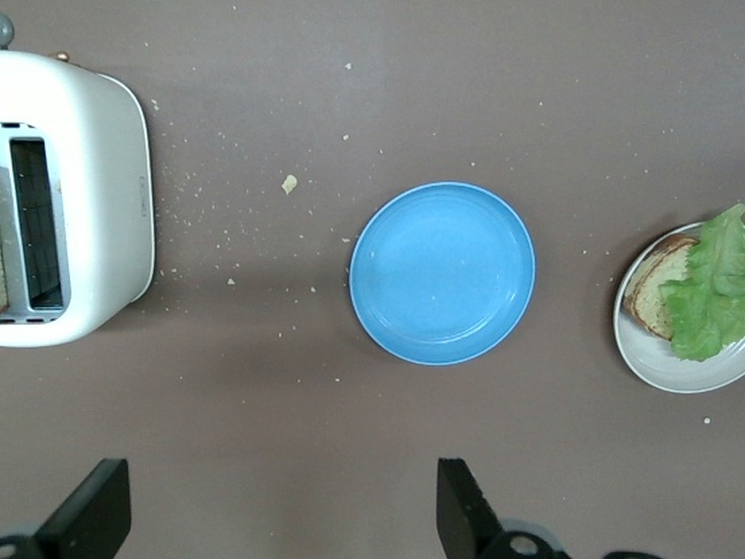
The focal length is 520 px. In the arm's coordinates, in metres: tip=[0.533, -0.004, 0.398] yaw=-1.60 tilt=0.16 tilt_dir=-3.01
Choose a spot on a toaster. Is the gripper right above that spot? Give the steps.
Toaster: pixel (58, 125)
Where the gripper would land: (298, 239)
Gap right in the picture ≈ -0.168 m
Gap up in the picture ≈ 0.116 m
Picture right, in the arm's axes = (cos(yaw), sin(yaw)) = (cos(-1.60), sin(-1.60)) = (-0.029, -1.000)
Picture up, in the arm's axes = (-sin(yaw), cos(yaw)) = (1.000, -0.029)
Move = gap right · picture right + gap up · picture up = -0.168 · (-0.029, -1.000) + 0.116 · (1.000, -0.029) = (0.121, 0.165) m
New position = tip + move = (0.533, -0.004) + (0.121, 0.165) = (0.654, 0.161) m
Length of the move = √(0.121² + 0.165²) = 0.205 m
Lined up (within 0.02 m)? 0.205 ≥ 0.02, so no
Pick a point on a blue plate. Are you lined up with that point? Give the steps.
Blue plate: pixel (443, 259)
Where the gripper would land: (298, 239)
Gap right in the picture ≈ 0.158 m
Gap up in the picture ≈ -0.025 m
Picture right, in the arm's axes = (cos(yaw), sin(yaw)) = (cos(-1.60), sin(-1.60)) = (-0.029, -1.000)
Picture up, in the arm's axes = (-sin(yaw), cos(yaw)) = (1.000, -0.029)
Move = gap right · picture right + gap up · picture up = 0.158 · (-0.029, -1.000) + (-0.025) · (1.000, -0.029) = (-0.030, -0.157) m
New position = tip + move = (0.533, -0.004) + (-0.030, -0.157) = (0.503, -0.161) m
Length of the move = √((-0.030)² + (-0.157)²) = 0.160 m
Lined up (within 0.02 m)? 0.160 ≥ 0.02, so no
